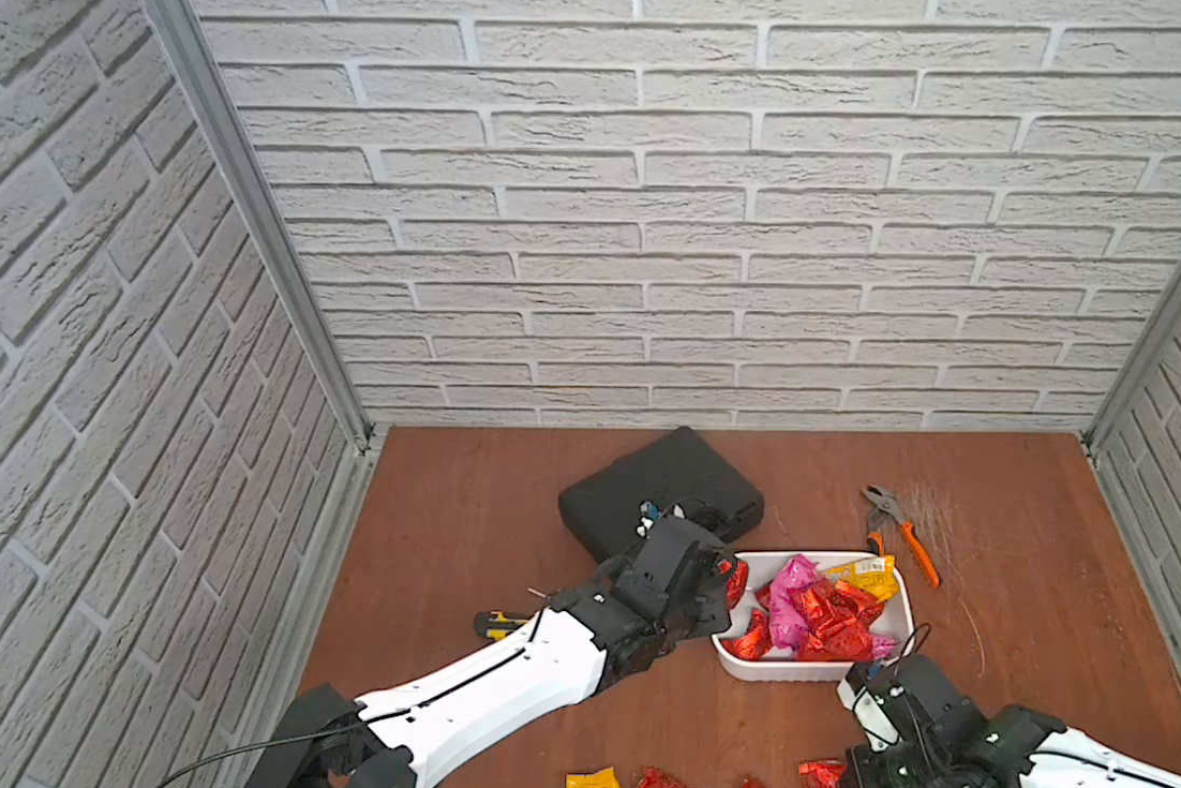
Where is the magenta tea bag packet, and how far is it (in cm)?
(795, 571), 98.2 cm
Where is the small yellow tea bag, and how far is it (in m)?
(875, 574), 0.969 m
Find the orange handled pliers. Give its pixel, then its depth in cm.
(883, 504), 113.6 cm
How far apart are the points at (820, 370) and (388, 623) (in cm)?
71.4
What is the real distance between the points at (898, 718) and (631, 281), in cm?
68.3
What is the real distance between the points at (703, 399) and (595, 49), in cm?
52.3
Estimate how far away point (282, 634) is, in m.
1.05
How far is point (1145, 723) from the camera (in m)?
0.94
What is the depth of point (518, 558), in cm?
107.8
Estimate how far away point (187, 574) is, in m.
0.85
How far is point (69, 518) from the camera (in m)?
0.68
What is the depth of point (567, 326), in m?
1.12
